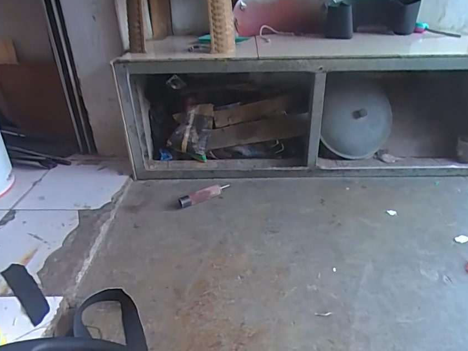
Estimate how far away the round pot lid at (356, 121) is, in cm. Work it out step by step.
Edge pixels: (356, 74), (356, 159)
True size across the line of sight ≈ 28.4 cm
Apparent size = 159 − 74 = 85 px
Focal length ≈ 340 px
Depth = focal length × true size / apparent size = 340 × 28.4 / 85 = 113.6 cm
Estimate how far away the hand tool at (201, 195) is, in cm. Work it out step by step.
Edge pixels: (178, 204), (230, 184)
True size across the line of sight ≈ 17.0 cm
Apparent size = √((230 − 178)² + (204 − 184)²) = 56 px
Depth = focal length × true size / apparent size = 340 × 17.0 / 56 = 103.2 cm
